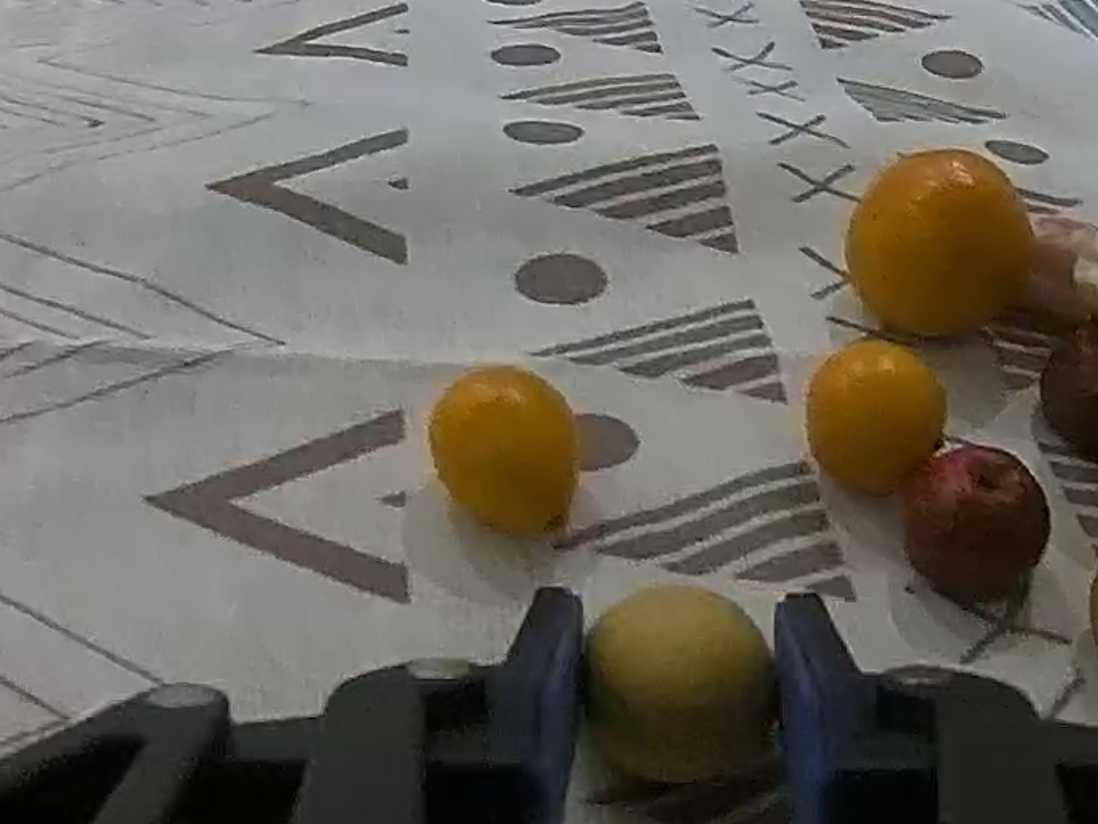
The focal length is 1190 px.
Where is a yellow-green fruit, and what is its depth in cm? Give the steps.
Location: (684, 689)
Opposite edges: (681, 585), (681, 781)
Span in the image = 781 − 585 = 196 px
Actual span ≈ 2.3 cm
Distance = focal length × actual span / span in the image = 1190 × 2.3 / 196 = 14.0 cm
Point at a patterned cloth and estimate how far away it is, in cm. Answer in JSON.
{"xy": [21, 388], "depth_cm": 19.3}
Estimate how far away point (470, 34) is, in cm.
32.1
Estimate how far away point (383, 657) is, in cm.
16.5
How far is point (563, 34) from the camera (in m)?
0.328
